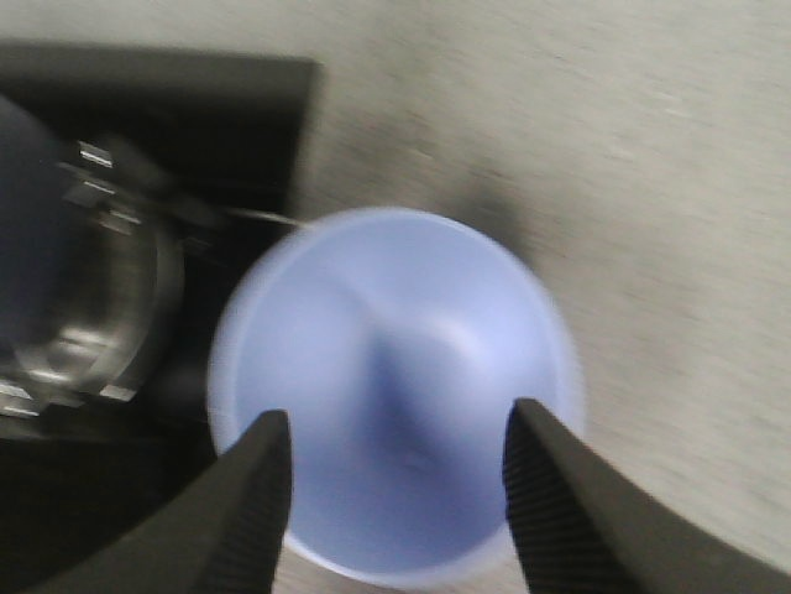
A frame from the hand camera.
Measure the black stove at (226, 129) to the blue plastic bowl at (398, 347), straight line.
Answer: roughly 18.1cm
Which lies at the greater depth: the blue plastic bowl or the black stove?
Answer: the black stove
